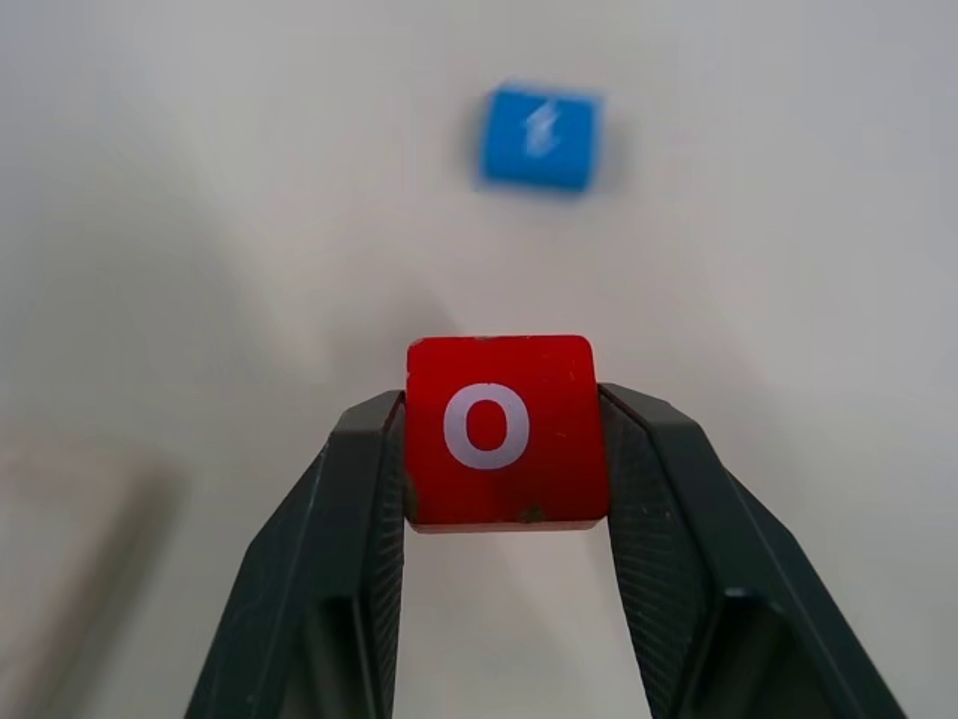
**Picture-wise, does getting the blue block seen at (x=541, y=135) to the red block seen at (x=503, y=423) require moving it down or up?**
down

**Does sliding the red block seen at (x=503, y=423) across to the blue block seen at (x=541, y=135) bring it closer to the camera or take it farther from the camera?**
farther

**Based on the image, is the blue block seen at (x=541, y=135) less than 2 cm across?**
no

